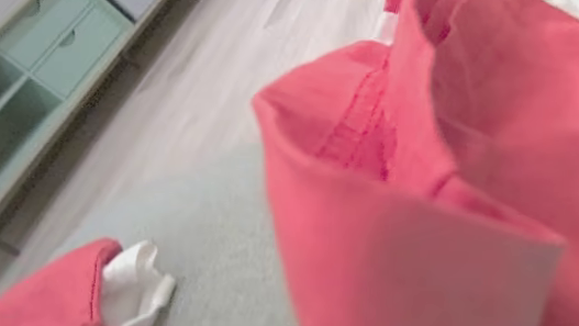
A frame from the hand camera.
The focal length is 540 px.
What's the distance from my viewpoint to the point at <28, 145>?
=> The point at <28, 145> sits about 2.11 m away.
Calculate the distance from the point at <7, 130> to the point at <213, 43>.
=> It comes to 0.77 m.
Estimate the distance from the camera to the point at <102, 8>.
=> Somewhere near 2.33 m.
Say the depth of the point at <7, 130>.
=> Estimated at 2.14 m.
